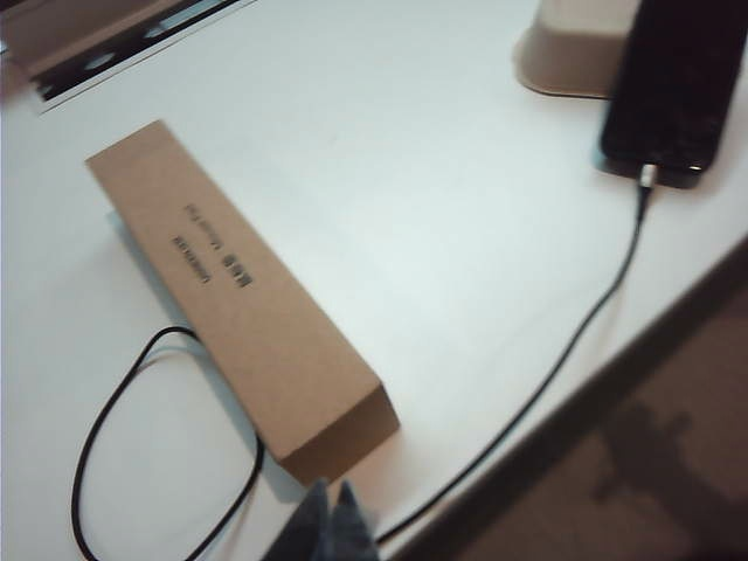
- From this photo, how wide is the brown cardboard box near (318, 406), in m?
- 0.063 m
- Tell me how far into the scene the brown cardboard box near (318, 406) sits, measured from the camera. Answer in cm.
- 27.3 cm
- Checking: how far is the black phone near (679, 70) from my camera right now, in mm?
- 400 mm
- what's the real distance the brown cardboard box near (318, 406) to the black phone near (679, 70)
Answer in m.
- 0.362 m
